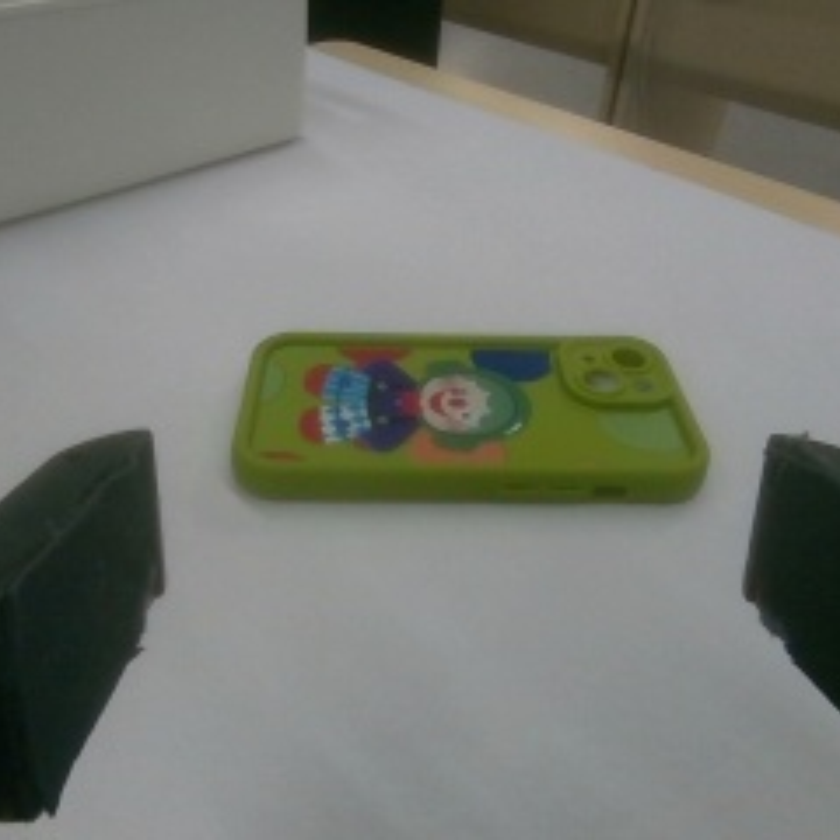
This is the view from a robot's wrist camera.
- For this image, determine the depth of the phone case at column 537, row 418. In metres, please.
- 0.252m
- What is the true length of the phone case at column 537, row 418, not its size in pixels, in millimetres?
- 148mm
